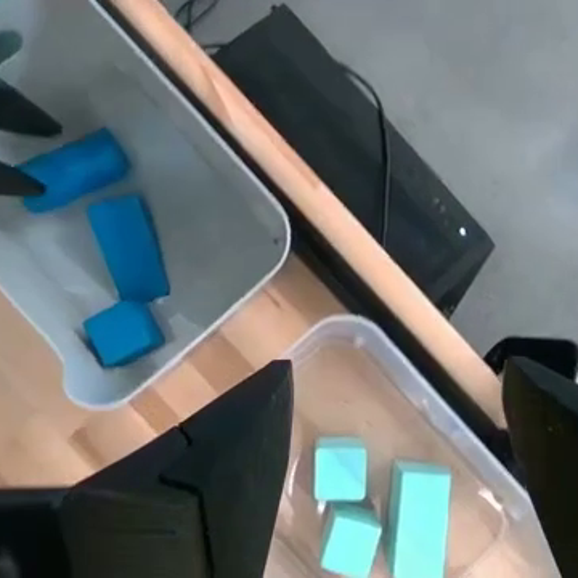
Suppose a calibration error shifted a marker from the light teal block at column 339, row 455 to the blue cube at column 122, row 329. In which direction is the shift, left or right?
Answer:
left
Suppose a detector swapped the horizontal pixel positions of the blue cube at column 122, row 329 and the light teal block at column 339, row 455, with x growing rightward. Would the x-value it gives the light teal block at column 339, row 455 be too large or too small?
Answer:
too small
